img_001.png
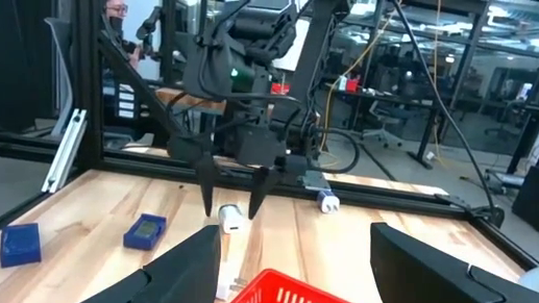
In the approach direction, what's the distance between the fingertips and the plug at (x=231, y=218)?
Looks like 13.4 in.
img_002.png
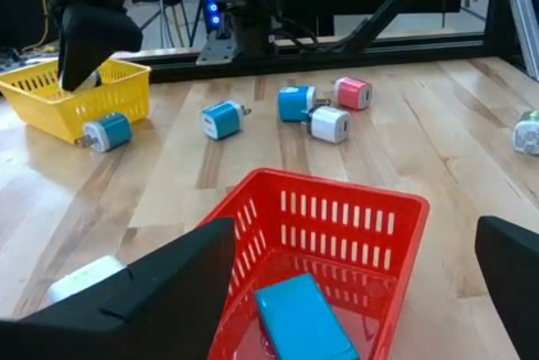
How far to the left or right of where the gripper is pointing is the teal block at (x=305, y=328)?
Something like 0.7 in left.
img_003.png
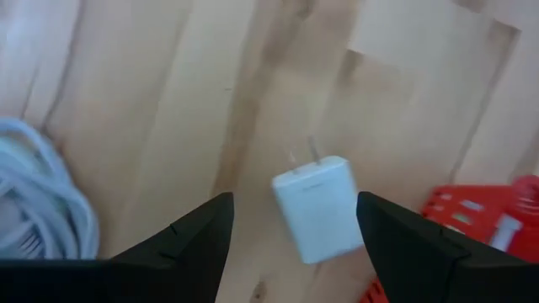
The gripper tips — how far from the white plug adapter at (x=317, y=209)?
Looks like 1.0 in.
